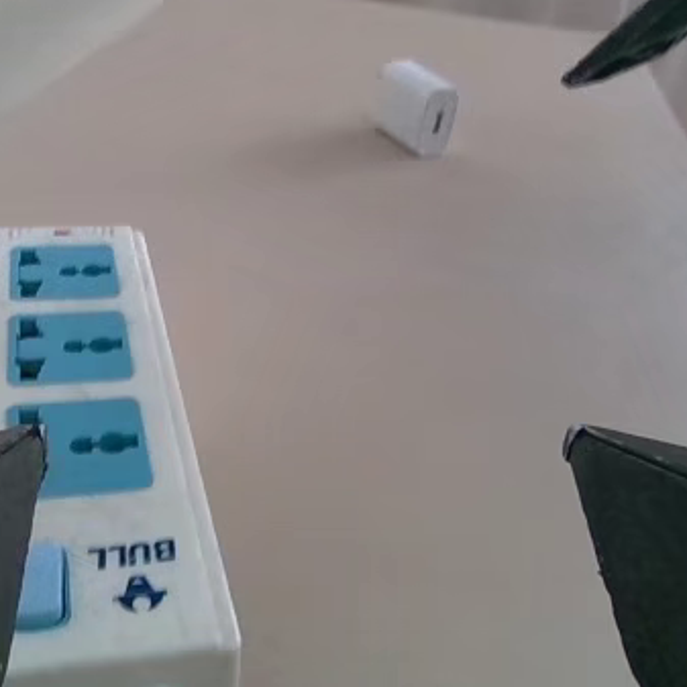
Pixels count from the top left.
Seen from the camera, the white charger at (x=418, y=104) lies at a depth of 417 mm.
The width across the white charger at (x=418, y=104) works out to 44 mm.
